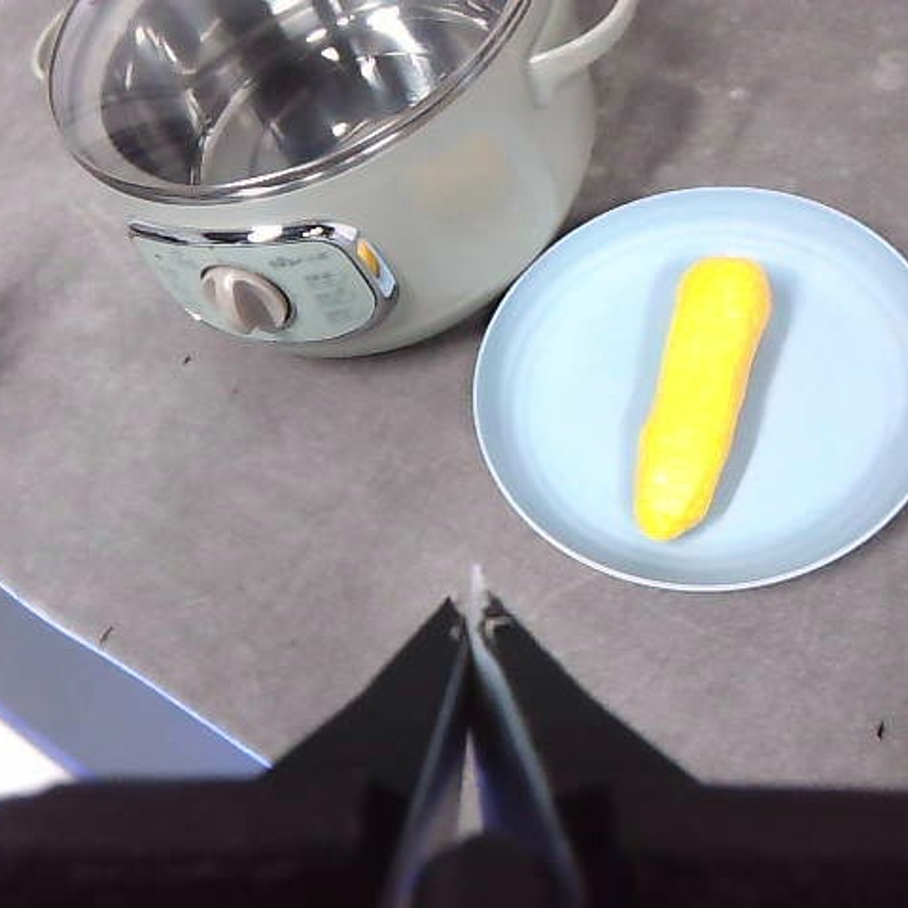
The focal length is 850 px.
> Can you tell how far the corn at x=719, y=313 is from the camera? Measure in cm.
About 36.1cm from the camera.
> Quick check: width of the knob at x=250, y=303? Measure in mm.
Close to 37mm.
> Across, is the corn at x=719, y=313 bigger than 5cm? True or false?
False
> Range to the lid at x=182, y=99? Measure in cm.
42.7cm, roughly.
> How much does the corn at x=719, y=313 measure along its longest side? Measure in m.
That's around 0.127m.
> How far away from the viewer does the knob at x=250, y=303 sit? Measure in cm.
I'd say 35.4cm.
